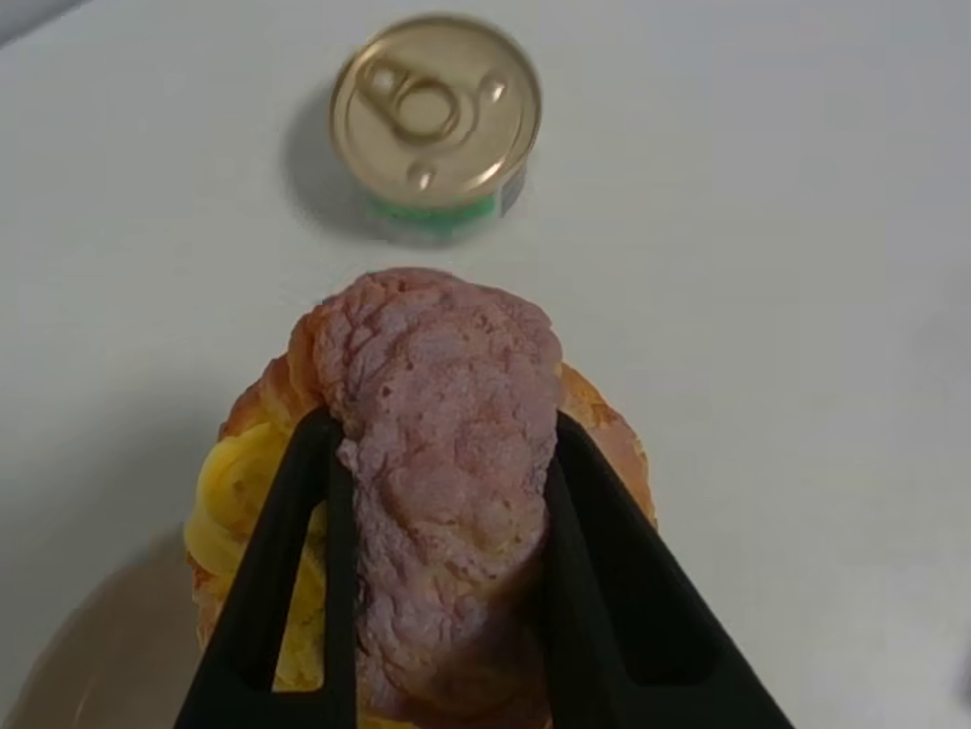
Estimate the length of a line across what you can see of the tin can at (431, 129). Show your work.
Actual span ≈ 6.7 cm
Endpoints: (353, 174), (533, 72)
Apparent span = √((533 − 353)² + (174 − 72)²) = 207 px
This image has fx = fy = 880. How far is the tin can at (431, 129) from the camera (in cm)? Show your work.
Depth = focal length × actual span / apparent span = 880 × 6.7 / 207 = 28.5 cm
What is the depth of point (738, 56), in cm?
30.8
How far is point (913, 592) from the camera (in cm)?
26.2
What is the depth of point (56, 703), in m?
0.263
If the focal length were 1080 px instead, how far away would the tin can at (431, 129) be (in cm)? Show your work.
Depth = focal length × actual span / apparent span = 1080 × 6.7 / 207 = 35.0 cm
